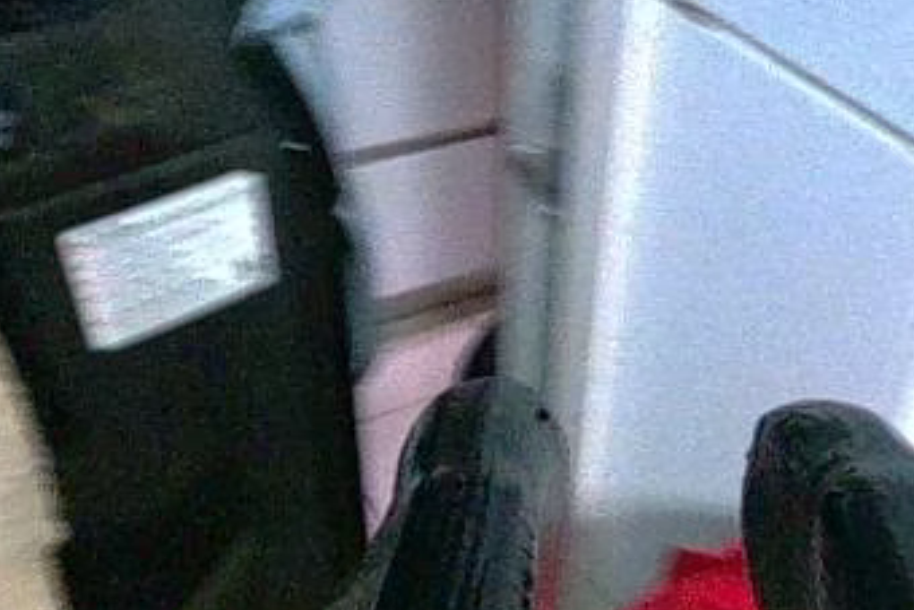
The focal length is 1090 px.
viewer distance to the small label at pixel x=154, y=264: 37.2 cm.
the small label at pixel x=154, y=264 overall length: 7.1 cm.
